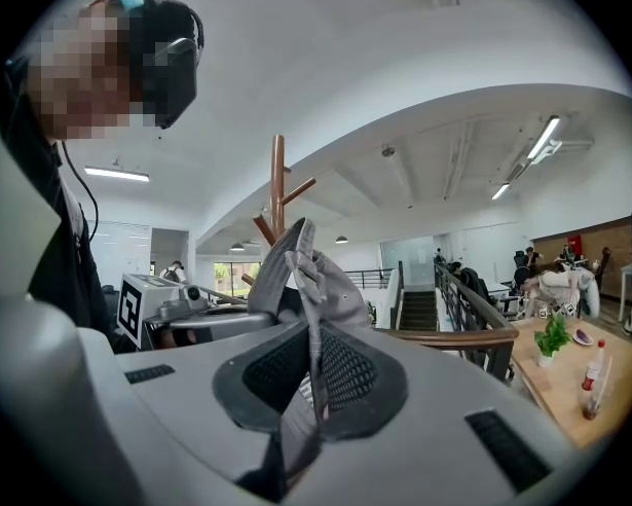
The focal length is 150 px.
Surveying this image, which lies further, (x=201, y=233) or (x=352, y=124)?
(x=201, y=233)

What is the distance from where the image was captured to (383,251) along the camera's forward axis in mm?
6409

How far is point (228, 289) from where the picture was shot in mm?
6010

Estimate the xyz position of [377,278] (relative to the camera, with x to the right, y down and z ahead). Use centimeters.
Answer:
(248.6, 102.4, 600.0)

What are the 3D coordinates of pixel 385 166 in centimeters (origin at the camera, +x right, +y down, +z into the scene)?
(157.9, -196.1, 306.1)

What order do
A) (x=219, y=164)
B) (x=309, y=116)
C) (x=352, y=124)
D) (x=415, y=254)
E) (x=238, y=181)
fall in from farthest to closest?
1. (x=415, y=254)
2. (x=219, y=164)
3. (x=238, y=181)
4. (x=309, y=116)
5. (x=352, y=124)

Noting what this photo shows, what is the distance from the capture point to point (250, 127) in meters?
1.637

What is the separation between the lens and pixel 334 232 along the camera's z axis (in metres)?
6.767

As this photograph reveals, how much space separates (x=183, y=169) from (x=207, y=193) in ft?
2.509

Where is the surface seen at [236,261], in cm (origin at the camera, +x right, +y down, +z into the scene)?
(-316.7, 35.8, 584.6)

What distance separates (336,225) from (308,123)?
5.808 metres

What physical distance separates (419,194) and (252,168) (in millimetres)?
5042

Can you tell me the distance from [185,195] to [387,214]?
20.489 feet

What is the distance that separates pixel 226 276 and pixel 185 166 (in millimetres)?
4710

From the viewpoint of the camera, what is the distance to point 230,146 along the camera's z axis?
2005 millimetres

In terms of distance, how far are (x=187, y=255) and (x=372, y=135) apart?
370.2 cm

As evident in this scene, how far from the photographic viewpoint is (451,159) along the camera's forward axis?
7.565 ft

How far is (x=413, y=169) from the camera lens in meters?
3.049

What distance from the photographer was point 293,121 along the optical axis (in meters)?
1.101

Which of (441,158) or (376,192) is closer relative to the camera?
(441,158)

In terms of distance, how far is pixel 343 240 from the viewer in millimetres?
5533

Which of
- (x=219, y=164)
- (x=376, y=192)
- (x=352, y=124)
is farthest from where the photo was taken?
(x=376, y=192)
